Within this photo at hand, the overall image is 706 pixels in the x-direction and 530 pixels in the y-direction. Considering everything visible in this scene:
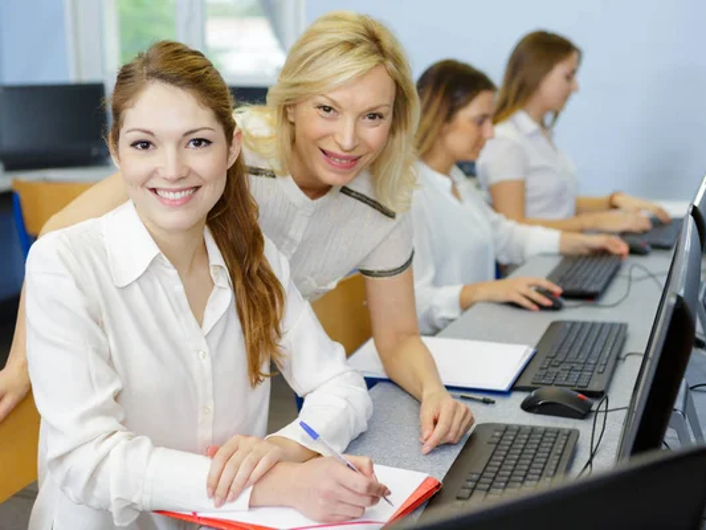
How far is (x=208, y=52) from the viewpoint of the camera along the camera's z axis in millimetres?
4684

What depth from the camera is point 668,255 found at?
8.87 ft

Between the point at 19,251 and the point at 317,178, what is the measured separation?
3.59 m

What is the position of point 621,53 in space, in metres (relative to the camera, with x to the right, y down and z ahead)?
(1.19, -0.94, 3.98)

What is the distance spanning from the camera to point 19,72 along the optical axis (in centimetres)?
486

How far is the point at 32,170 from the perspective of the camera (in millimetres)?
4202

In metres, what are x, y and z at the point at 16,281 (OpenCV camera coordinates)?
(-1.77, 0.09, 4.78)

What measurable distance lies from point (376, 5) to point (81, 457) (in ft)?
11.6

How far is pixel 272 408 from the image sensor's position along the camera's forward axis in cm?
313

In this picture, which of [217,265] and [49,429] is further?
[217,265]

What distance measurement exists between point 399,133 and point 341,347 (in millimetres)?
429

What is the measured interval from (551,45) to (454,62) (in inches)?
30.1

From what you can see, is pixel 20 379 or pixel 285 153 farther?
pixel 285 153

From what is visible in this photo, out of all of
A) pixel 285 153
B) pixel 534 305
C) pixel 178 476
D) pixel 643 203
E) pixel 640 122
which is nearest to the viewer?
pixel 178 476

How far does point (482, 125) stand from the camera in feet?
8.37

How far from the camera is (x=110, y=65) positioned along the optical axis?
4882 mm

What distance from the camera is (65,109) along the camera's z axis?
14.1ft

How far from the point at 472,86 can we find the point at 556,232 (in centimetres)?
55

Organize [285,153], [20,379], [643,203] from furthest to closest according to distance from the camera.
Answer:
[643,203] → [285,153] → [20,379]

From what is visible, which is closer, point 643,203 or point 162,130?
point 162,130

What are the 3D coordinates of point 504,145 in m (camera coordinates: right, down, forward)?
(0.51, -0.41, 3.04)

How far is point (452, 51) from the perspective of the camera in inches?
166

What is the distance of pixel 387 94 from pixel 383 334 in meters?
0.43
